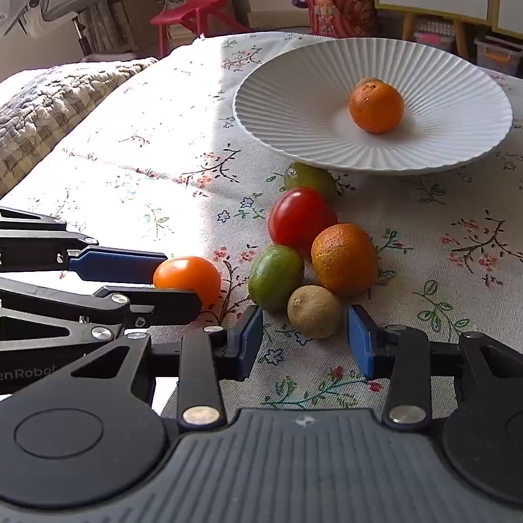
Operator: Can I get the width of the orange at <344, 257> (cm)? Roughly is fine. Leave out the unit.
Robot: 3
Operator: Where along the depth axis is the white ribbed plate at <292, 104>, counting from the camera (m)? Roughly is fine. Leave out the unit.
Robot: 0.27
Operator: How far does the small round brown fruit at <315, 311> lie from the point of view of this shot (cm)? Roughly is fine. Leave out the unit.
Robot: 15
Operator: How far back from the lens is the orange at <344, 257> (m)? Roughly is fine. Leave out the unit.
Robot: 0.16
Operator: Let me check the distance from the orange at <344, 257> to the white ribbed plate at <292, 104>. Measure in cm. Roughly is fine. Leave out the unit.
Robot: 16
